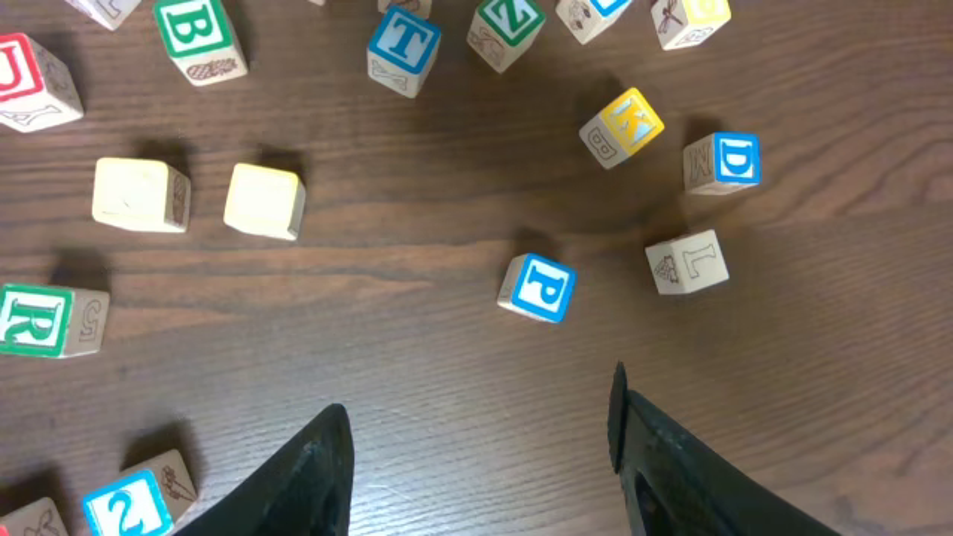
Input: Horizontal and vertical move so the jaws point at the yellow block at 630,118?
1: right by 8.8 cm; up by 3.4 cm
2: left by 8.8 cm; up by 3.4 cm
3: left by 8.8 cm; down by 3.4 cm
4: right by 8.8 cm; down by 3.4 cm
Output: 1: right by 8.8 cm; up by 3.4 cm
Input: Horizontal and vertical move so the jaws point at the cube at 40,104?
1: left by 20.3 cm; down by 4.7 cm
2: right by 20.3 cm; up by 4.7 cm
3: left by 20.3 cm; up by 4.7 cm
4: right by 20.3 cm; down by 4.7 cm
Output: 3: left by 20.3 cm; up by 4.7 cm
Input: By how much should the gripper move forward to bring its tips level with the yellow block at 630,118?
1: 21.1 cm
2: 81.9 cm
3: 41.5 cm
Output: 1: 21.1 cm
